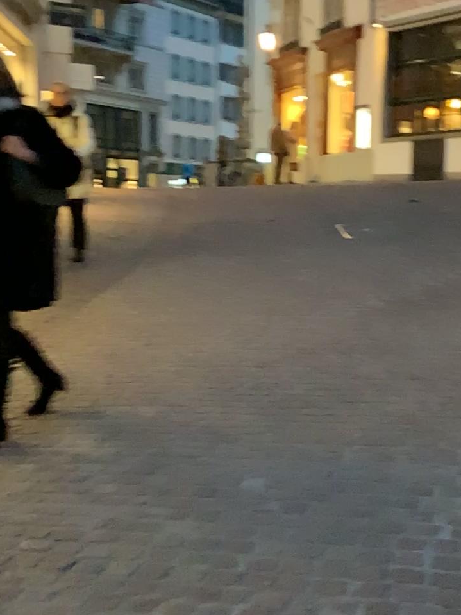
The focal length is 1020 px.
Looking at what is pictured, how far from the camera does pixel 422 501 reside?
11.2ft

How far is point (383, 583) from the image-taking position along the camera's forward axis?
2.86 meters

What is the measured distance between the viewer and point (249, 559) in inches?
122

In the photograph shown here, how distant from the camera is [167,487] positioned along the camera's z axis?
3742 millimetres

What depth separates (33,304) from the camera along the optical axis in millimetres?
4517

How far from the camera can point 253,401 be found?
189 inches
